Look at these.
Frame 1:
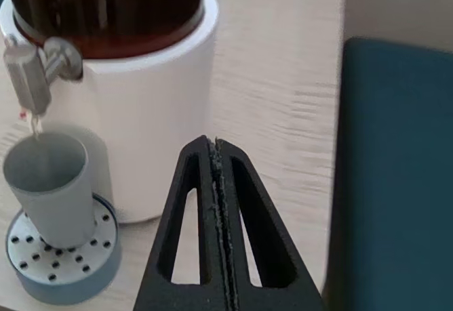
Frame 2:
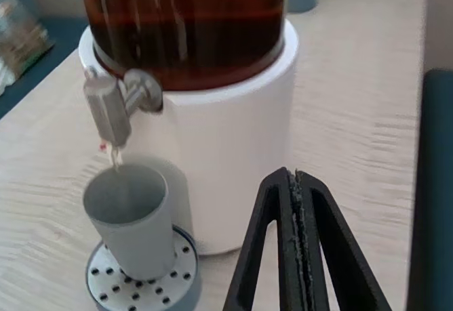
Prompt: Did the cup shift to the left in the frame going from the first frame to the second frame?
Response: no

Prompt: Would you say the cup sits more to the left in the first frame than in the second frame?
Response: yes

